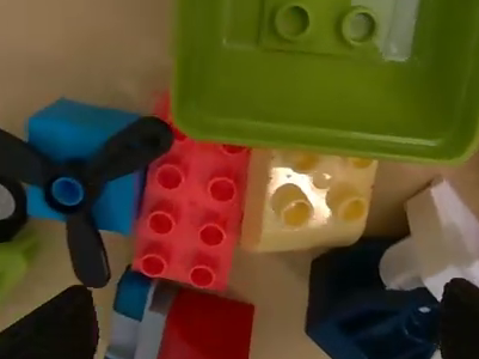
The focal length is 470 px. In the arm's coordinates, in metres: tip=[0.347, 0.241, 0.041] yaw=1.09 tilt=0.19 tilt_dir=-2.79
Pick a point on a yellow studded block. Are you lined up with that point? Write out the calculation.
Yellow studded block: pixel (307, 200)
Where the gripper would land: (286, 219)
Error right in the image ≈ 0.005 m
Error up in the image ≈ 0.005 m
Image right, in the arm's axes = (cos(yaw), sin(yaw)) = (cos(1.09), sin(1.09)) = (0.462, 0.887)
Image up, in the arm's axes = (-sin(yaw), cos(yaw)) = (-0.887, 0.462)
Move = error right * image right + error up * image up = 0.005 * (0.462, 0.887) + 0.005 * (-0.887, 0.462) = (-0.002, 0.007) m
Target = tip + move = (0.347, 0.241) + (-0.002, 0.007) = (0.345, 0.248) m
Length of the move = sqrt((-0.002)^2 + 0.007^2) = 0.007 m
Lined up (within 0.02 m)? 0.007 < 0.02, so yes
